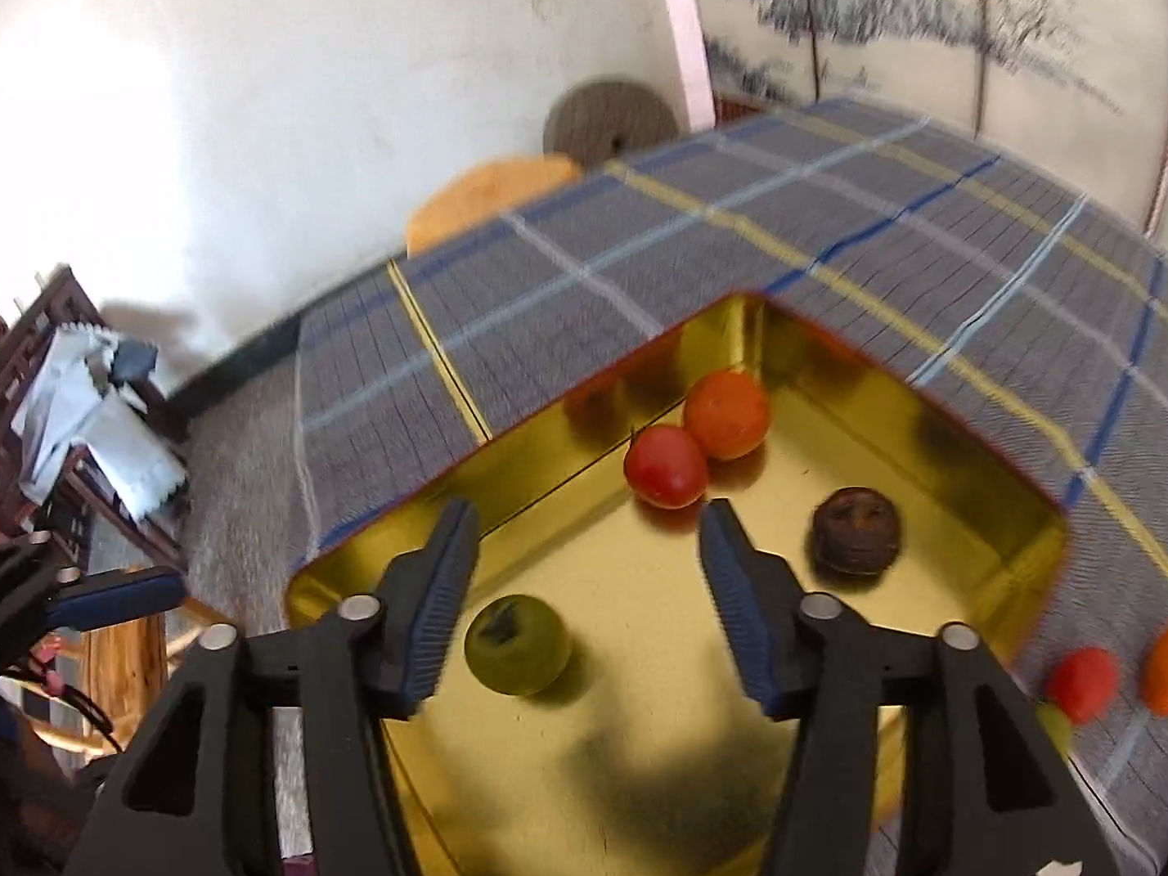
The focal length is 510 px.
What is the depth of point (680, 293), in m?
0.30
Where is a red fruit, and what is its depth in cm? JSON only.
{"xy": [665, 469], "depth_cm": 18.6}
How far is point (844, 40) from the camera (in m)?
0.91
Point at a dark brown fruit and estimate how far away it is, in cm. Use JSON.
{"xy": [856, 524], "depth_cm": 15.4}
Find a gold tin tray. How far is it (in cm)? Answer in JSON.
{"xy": [642, 771], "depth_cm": 13.2}
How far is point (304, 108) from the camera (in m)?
1.15
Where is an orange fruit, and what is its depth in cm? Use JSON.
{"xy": [724, 413], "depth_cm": 19.4}
